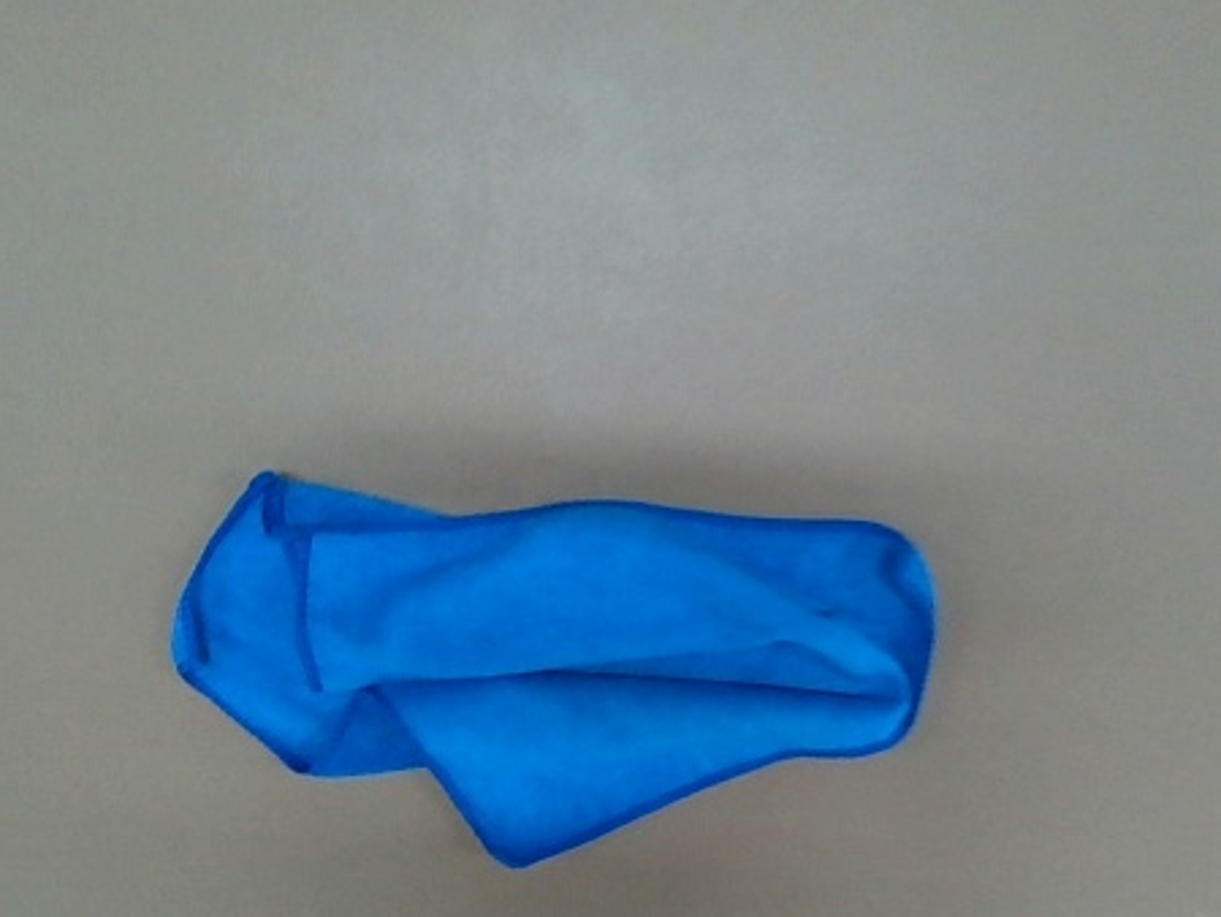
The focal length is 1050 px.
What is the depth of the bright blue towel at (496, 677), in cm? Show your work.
True size ≈ 32.8 cm
Edge pixels: (175, 651), (916, 711)
Size in the image = sqrt((916 - 175)^2 + (711 - 651)^2) = 743 px
Depth = focal length * true size / size in the image = 1050 * 32.8 / 743 = 46.4 cm
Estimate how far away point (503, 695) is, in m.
0.465
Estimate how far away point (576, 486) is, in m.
0.455
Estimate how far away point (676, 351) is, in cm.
43.9
